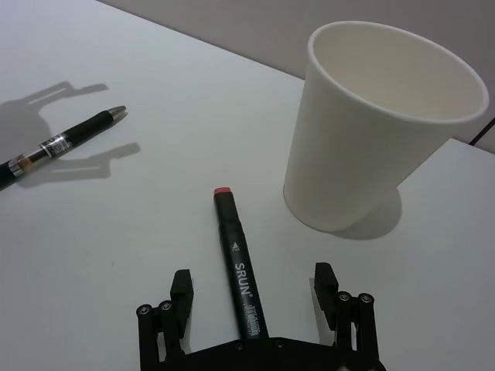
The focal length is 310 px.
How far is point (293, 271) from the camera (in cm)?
20.3
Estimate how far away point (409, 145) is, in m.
0.13
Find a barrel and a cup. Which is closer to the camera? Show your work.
Barrel: pixel (236, 256), depth ≈ 18.6 cm
Cup: pixel (371, 131), depth ≈ 12.9 cm
Compare the depths: 12.9 < 18.6
Answer: cup
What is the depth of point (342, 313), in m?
0.14
